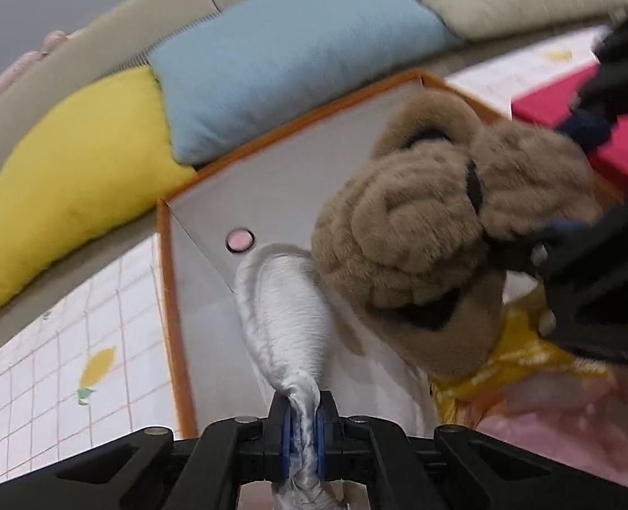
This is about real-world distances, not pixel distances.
Prompt: Can you estimate how far the spot at (84, 134) is from the spot at (185, 223)?
Response: 15.2 inches.

Prompt: How far away does the spot at (84, 134) sit from the point where this was shot?
Response: 21.8 inches.

Prompt: What distance separates the spot at (185, 223) from the camera?
Response: 12.2 inches.

Prompt: what is distance of the spot at (245, 75) to the camera
Response: 19.7 inches.

Prompt: I need to know which of the spot at (401, 454) and the spot at (476, 95) is farther from the camera.
Response: The spot at (476, 95).

